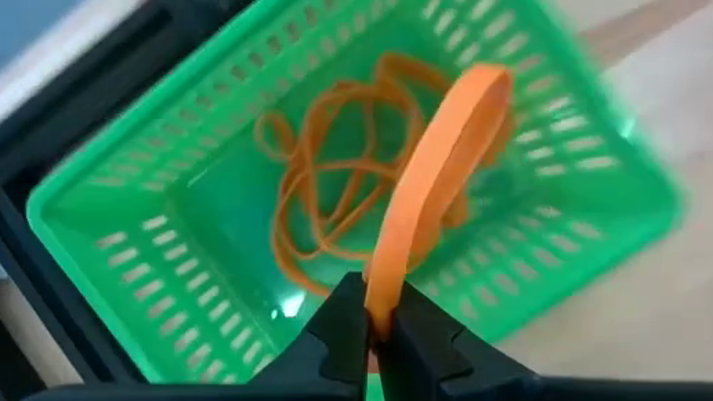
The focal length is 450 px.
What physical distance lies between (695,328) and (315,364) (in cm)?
17.9

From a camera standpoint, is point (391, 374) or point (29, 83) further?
point (29, 83)

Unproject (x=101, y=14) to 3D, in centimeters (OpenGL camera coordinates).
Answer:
(-10.0, 7.3, -17.1)

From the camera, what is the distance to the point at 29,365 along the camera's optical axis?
7.43 inches

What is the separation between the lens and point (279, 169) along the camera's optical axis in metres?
0.175

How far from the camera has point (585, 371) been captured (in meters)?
0.179

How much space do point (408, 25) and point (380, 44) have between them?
0.012 meters

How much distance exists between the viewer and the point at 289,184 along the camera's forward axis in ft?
0.563

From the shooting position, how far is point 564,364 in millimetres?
180

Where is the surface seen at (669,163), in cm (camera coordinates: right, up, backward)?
(11.6, 1.3, -17.2)

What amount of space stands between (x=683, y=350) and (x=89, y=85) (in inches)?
9.73

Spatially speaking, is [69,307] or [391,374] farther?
[69,307]

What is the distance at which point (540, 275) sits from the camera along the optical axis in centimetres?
13.0

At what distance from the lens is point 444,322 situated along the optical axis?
77 millimetres

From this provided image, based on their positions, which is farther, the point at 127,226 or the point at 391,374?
the point at 127,226

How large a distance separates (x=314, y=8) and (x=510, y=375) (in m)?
0.111

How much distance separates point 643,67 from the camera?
0.170 m

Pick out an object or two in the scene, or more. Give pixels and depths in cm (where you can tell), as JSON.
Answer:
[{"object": "orange rubber band", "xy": [431, 172]}, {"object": "green basket", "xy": [163, 227], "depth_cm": 17.0}]
